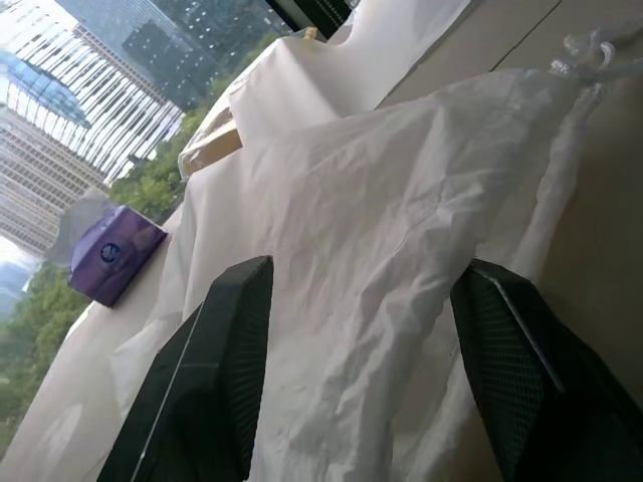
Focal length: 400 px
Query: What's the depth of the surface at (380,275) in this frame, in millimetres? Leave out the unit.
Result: 93
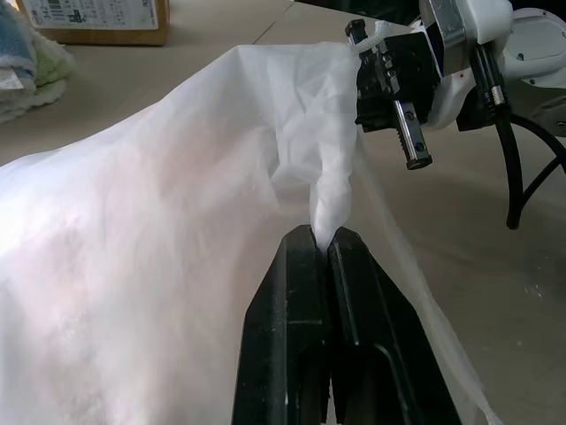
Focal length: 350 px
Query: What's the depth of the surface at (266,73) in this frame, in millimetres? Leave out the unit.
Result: 118
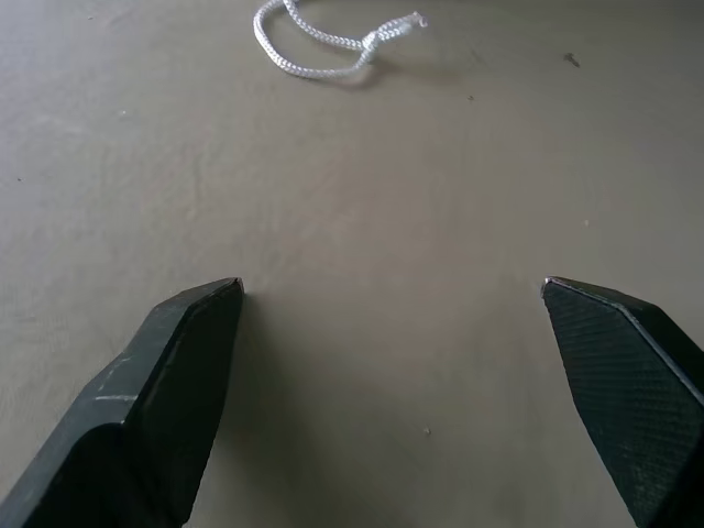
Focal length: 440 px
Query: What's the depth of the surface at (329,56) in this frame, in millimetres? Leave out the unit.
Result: 139
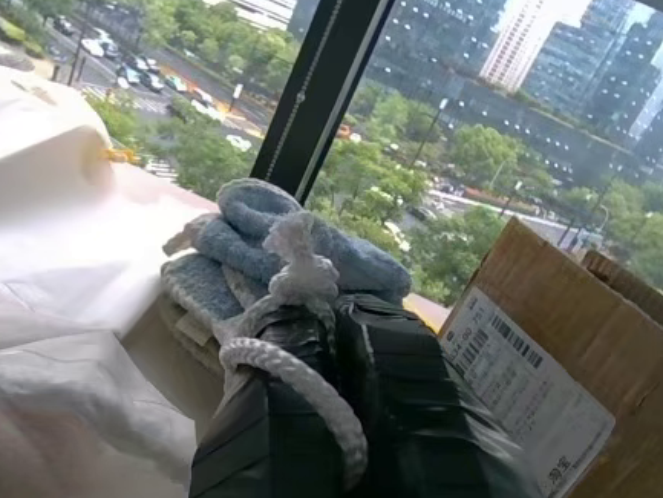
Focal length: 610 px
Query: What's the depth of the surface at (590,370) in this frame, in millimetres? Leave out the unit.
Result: 284
